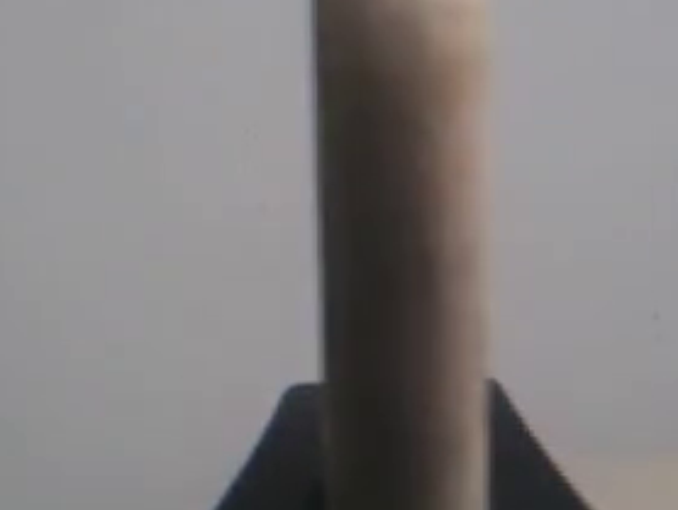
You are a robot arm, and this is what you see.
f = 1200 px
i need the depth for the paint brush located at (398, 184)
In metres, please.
0.071 m
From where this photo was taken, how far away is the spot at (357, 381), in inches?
3.0 in
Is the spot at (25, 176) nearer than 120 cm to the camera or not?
yes
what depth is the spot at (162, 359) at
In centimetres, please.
59.0 cm
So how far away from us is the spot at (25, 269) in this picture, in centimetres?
57.0 cm
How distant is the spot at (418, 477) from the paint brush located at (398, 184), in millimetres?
19 mm
